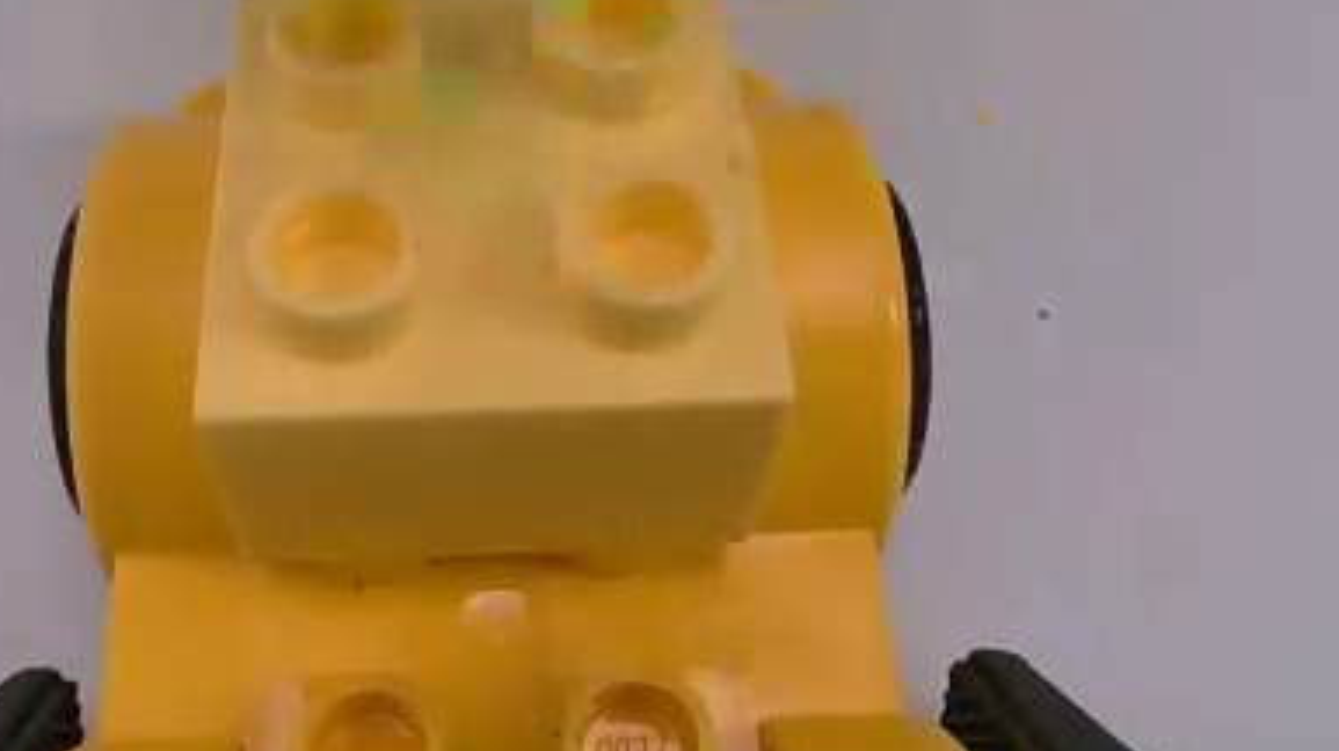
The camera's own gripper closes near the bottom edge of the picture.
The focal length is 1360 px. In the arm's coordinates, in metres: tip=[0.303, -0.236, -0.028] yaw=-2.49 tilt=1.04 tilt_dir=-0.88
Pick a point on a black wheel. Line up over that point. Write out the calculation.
Black wheel: at (919, 335)
Going straight down, the gripper lands at: (513, 742)
Error right in the picture ≈ 0.030 m
Error up in the picture ≈ 0.024 m
Picture right, in the arm's axes = (cos(yaw), sin(yaw)) = (cos(-2.49), sin(-2.49)) = (-0.795, -0.606)
Picture up, in the arm's axes = (-sin(yaw), cos(yaw)) = (0.606, -0.795)
Move = error right × picture right + error up × picture up = 0.030 × (-0.795, -0.606) + 0.024 × (0.606, -0.795) = (-0.009, -0.037) m
New position = tip + move = (0.303, -0.236) + (-0.009, -0.037) = (0.294, -0.273) m
Length of the move = √((-0.009)² + (-0.037)²) = 0.038 m
Lined up to begin with (within 0.02 m)? 0.038 ≥ 0.02, so no
